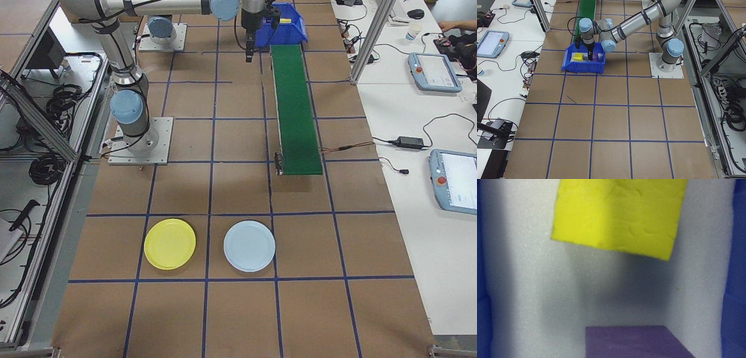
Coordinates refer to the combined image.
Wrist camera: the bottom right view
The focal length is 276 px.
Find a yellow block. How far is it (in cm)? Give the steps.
Pixel: (621, 196)
Opposite edges: (560, 179), (682, 201)
Span in the image = √((682 − 560)² + (201 − 179)²) = 124 px
Actual span ≈ 5.7 cm
Distance = focal length × actual span ÷ span in the image = 276 × 5.7 ÷ 124 = 12.7 cm
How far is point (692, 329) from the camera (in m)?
0.204
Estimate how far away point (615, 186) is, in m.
0.128
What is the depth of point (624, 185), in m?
0.128
